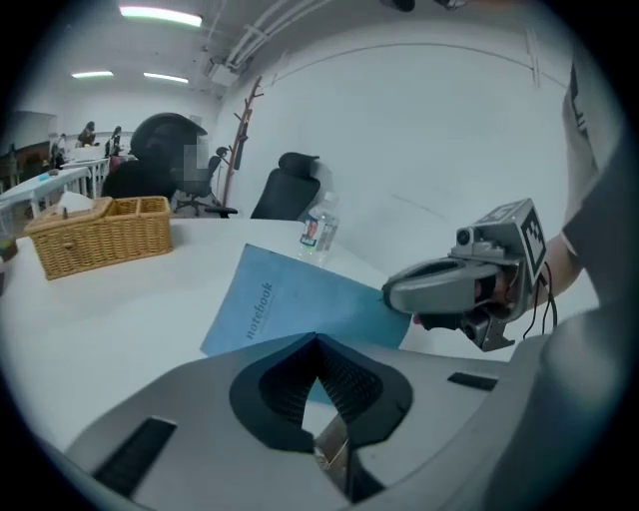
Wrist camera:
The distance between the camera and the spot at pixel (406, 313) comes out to 5 inches.
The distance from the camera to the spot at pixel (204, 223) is 16 inches.
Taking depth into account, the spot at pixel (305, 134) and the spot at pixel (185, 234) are 45 inches apart.
